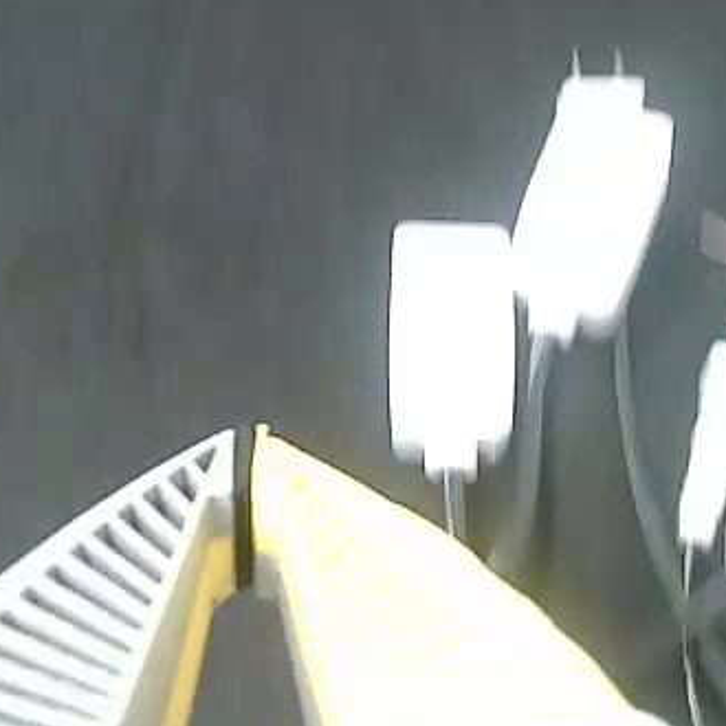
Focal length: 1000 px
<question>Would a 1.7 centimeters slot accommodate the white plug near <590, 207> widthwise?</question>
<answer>No.</answer>
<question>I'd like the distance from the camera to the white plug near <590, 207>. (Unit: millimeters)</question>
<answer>About 254 millimeters.</answer>
